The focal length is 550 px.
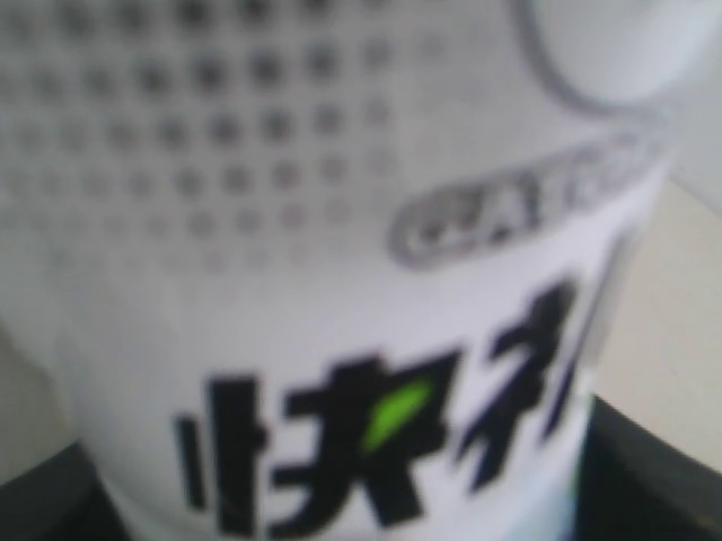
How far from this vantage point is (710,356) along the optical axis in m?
0.218

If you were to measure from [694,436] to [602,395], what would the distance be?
0.033 metres

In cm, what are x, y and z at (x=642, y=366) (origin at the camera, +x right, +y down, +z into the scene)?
(10.3, 4.3, 20.5)

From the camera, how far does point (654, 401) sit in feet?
0.641

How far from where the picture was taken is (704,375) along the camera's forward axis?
0.690ft

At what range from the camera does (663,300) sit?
0.767 ft

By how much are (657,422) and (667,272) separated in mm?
84

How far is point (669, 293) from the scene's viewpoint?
0.238m

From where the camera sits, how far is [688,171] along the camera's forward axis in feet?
0.973

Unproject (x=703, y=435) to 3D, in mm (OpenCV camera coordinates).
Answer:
(117, 63, 191)

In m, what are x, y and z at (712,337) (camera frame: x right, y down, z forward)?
(0.142, 0.035, 0.227)

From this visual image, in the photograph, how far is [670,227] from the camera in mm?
273

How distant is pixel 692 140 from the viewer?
29.0 cm

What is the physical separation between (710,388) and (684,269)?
6.4 centimetres

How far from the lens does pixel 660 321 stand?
0.736ft

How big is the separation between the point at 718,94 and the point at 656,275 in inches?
4.12
